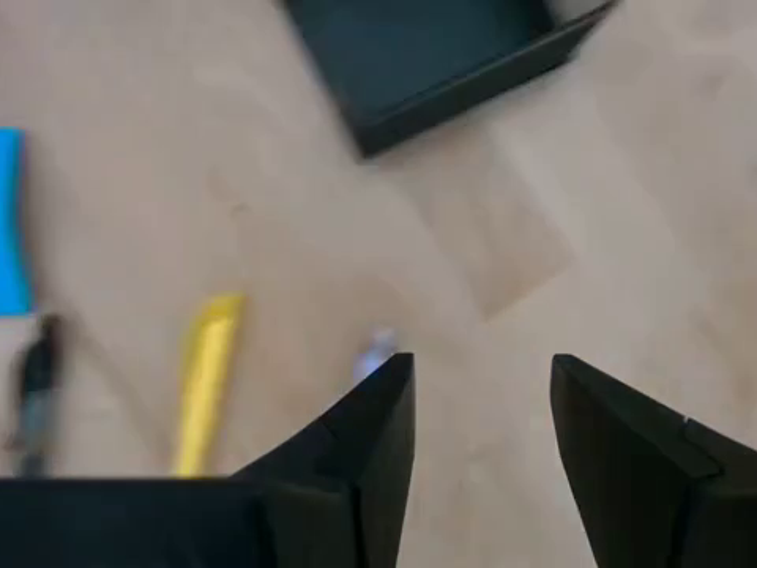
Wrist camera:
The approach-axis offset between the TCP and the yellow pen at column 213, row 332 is 9.0 centimeters.
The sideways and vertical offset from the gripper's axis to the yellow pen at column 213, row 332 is 10.0 centimeters left and 3.4 centimeters down.
